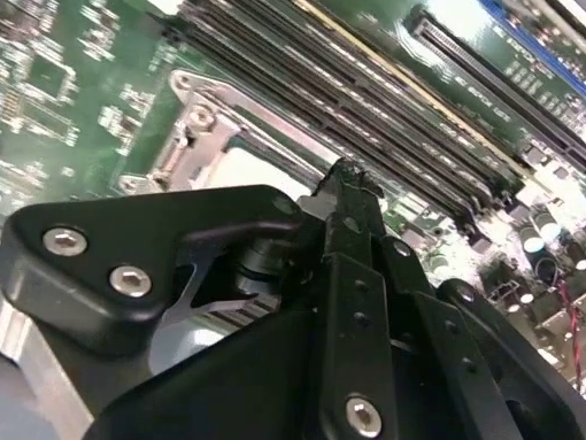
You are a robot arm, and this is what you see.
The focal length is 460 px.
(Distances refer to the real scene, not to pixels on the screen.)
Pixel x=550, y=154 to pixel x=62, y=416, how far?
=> about 18.2 cm
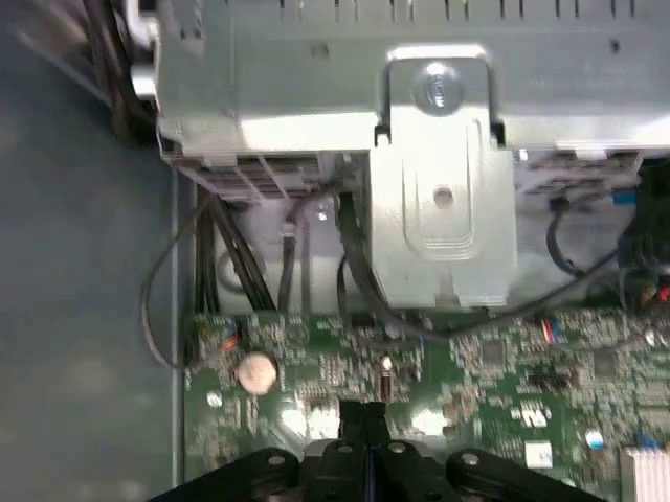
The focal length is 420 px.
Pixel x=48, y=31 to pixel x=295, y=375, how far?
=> about 17.3 cm
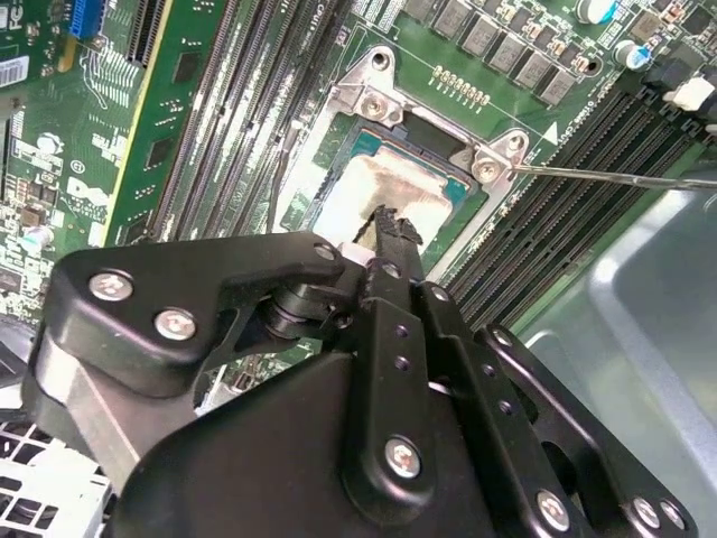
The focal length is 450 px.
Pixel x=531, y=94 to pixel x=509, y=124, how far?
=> about 1.2 cm
